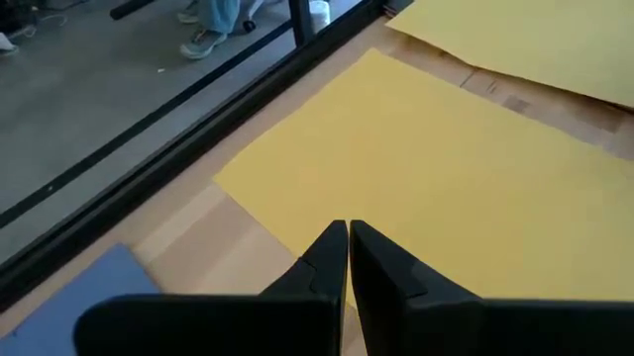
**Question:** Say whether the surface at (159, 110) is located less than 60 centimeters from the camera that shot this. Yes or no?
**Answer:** no

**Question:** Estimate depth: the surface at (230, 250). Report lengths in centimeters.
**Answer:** approximately 24.7 centimeters

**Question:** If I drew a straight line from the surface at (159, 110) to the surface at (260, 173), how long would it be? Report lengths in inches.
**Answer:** approximately 57.8 inches

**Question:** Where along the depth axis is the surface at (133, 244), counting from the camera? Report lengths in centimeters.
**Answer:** approximately 25.9 centimeters

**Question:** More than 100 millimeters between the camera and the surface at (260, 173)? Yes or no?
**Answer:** yes

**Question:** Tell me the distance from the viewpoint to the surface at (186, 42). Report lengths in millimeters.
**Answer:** approximately 1858 millimeters

